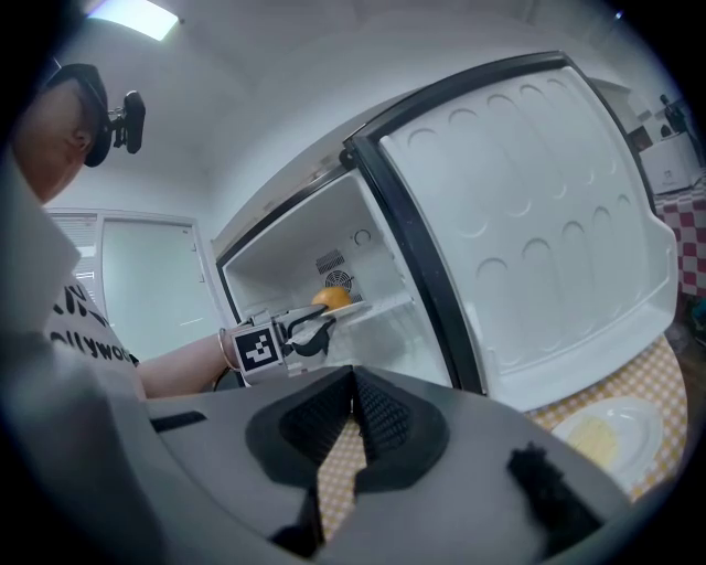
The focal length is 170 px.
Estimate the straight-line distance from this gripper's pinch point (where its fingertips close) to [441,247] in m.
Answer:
0.15

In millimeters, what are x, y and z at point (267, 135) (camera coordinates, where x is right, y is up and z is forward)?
(-818, 1396, 1174)

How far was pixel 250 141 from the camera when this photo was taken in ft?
4.06

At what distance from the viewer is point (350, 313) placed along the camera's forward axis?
32.9 centimetres

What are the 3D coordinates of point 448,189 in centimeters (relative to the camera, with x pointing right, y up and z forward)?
(10.6, 10.4, 15.9)

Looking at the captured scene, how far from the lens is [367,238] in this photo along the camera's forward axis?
458 mm

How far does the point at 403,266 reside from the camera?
247mm

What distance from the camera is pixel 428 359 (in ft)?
1.12

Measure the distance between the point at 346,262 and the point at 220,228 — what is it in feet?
5.75

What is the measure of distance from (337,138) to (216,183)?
4.908 feet

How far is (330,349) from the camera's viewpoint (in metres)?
0.53

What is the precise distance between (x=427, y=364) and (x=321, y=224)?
392 millimetres

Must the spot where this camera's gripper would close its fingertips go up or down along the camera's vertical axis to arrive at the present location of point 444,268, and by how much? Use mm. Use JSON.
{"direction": "up", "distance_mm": 68}

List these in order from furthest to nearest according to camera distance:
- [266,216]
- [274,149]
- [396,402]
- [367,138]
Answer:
[274,149] → [266,216] → [367,138] → [396,402]

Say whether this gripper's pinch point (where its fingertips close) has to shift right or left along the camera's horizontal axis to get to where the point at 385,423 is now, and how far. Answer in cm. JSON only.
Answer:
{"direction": "right", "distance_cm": 2.3}

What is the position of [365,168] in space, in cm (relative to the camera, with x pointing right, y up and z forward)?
(1.6, 14.8, 19.3)

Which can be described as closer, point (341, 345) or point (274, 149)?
point (341, 345)

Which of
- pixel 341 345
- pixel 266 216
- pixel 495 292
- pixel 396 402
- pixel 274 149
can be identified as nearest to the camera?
pixel 396 402

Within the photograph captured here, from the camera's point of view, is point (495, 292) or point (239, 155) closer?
point (495, 292)

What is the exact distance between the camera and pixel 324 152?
1.17 metres

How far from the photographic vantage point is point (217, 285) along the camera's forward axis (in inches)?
53.84

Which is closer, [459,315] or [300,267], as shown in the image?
[459,315]

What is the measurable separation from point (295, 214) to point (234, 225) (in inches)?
66.71

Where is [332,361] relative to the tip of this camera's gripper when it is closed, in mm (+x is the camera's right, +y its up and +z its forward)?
(-64, -214, 421)

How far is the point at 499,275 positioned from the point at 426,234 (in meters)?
0.10

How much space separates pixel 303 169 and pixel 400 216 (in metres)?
1.47

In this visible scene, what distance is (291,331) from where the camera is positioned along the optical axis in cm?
25.2
